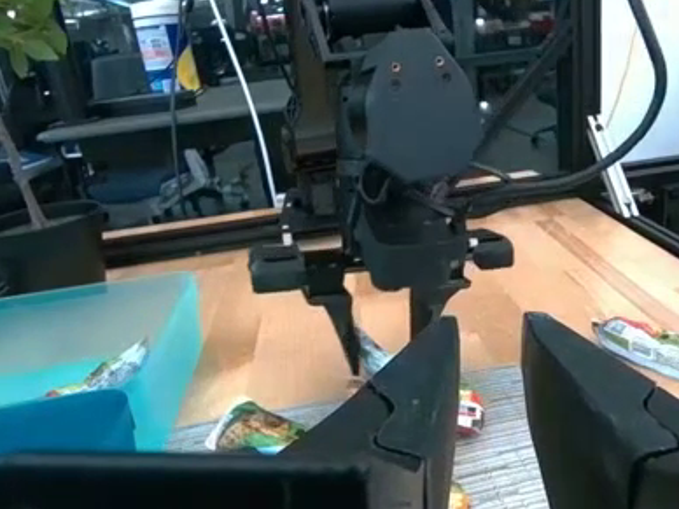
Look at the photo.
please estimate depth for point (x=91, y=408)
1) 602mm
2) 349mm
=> 2
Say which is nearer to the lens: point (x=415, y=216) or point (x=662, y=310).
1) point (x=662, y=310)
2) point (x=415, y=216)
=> 2
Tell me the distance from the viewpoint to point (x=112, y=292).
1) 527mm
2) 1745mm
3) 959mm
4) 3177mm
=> 1
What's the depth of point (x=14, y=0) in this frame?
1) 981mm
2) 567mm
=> 2
